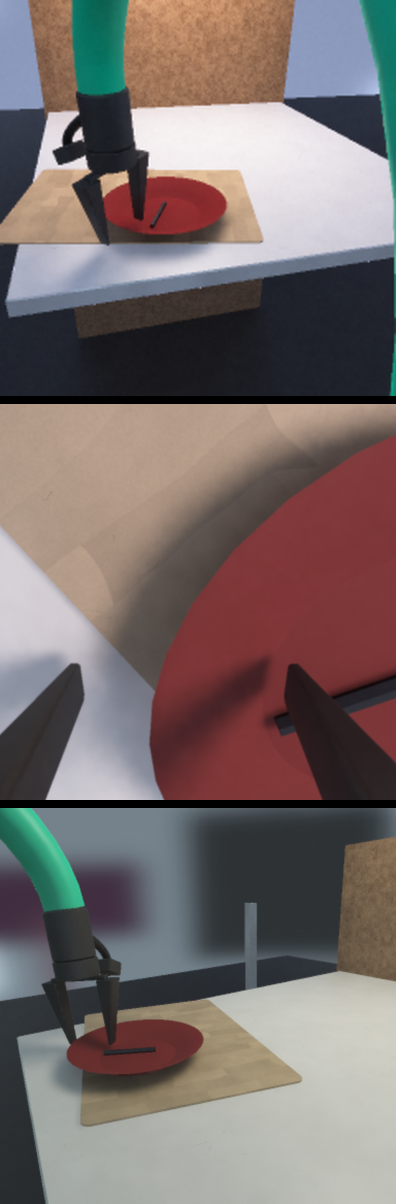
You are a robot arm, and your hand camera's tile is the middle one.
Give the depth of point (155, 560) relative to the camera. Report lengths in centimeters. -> 11
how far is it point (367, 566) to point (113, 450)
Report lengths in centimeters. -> 9
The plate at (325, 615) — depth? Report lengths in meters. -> 0.12
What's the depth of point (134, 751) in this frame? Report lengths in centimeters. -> 15
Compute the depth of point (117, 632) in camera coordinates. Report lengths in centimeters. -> 12
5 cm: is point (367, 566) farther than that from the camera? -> Yes
